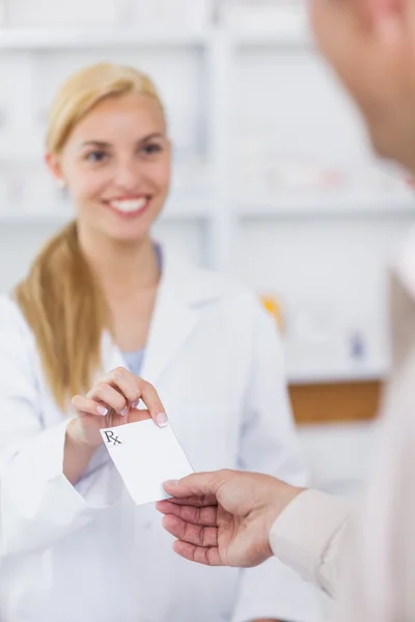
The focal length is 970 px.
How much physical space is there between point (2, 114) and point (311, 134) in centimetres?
83

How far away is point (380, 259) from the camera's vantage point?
274 centimetres

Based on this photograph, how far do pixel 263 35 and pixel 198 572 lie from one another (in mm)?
1706

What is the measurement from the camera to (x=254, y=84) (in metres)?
2.60

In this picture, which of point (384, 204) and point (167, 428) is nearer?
point (167, 428)

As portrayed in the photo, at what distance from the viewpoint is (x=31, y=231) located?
2.32 meters

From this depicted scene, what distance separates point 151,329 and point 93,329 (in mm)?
67

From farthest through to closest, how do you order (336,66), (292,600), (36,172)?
(36,172) → (292,600) → (336,66)

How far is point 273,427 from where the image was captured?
1.16m

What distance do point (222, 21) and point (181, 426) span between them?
5.41ft

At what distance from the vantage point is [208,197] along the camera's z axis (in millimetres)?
2408

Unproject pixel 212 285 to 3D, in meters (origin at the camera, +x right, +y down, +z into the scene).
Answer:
(0.01, -0.03, 1.21)

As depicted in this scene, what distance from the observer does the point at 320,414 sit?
2.56 m

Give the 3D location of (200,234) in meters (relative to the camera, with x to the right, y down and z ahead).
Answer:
(-0.02, -0.20, 2.54)

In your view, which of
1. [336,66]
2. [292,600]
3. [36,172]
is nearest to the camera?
[336,66]

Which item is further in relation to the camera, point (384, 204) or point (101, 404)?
point (384, 204)

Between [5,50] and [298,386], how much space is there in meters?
1.13

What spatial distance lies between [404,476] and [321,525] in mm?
403

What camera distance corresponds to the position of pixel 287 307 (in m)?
2.61

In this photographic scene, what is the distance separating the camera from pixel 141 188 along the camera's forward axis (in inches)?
45.4

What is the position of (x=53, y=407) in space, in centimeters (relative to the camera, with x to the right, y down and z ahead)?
(-17, 11, 105)

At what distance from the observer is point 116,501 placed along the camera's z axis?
104 centimetres

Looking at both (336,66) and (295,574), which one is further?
(295,574)
